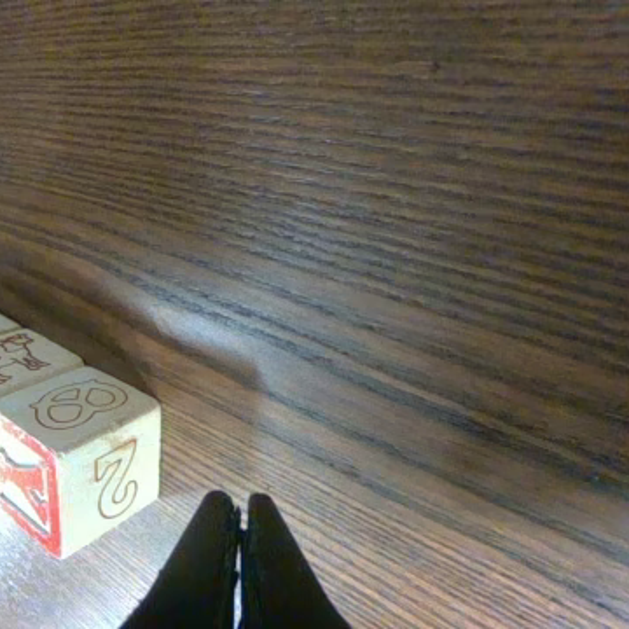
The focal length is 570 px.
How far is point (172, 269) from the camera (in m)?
0.129
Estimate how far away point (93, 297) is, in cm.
15.0
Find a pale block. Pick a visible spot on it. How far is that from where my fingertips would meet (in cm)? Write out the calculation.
Where the fingertips would meet: at (234, 520), depth ≈ 9.5 cm
Pale block: at (76, 425), depth ≈ 13.1 cm
Forward = object depth − fingertip depth = 13.1 − 9.5 = 3.6 cm
Right of the fingertips ≈ -3.7 cm
Down from the fingertips ≈ -0.9 cm
Straight-line distance = √(forward² + right² + down²) = √(3.6² + (-3.7)² + (-0.9)²) = 5.2 cm
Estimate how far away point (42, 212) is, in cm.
15.6
